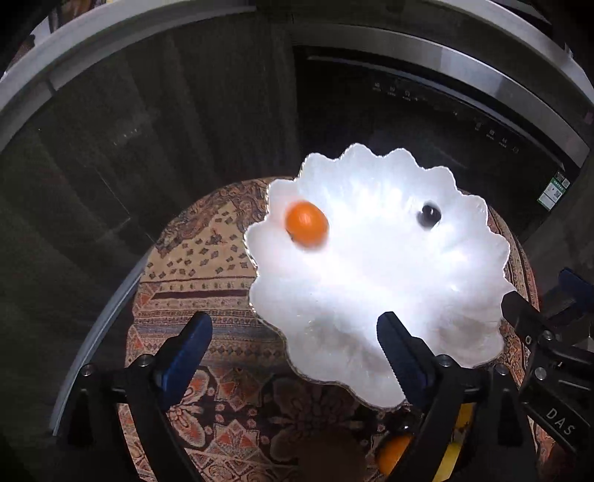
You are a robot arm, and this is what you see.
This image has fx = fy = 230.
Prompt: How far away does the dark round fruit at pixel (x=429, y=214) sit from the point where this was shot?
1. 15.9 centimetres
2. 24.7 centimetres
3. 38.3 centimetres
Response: 2. 24.7 centimetres

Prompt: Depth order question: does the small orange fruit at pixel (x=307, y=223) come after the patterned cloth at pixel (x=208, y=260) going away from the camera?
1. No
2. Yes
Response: 1. No

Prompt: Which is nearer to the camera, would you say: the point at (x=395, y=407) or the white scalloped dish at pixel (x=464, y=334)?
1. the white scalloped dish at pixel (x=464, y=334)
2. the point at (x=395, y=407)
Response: 2. the point at (x=395, y=407)

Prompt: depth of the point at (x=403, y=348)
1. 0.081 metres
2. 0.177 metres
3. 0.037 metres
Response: 1. 0.081 metres

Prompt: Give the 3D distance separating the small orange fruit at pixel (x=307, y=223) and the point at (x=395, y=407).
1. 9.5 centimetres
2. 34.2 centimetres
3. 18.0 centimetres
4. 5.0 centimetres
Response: 3. 18.0 centimetres

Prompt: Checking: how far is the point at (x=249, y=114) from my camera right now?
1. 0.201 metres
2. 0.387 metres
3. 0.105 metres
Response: 2. 0.387 metres

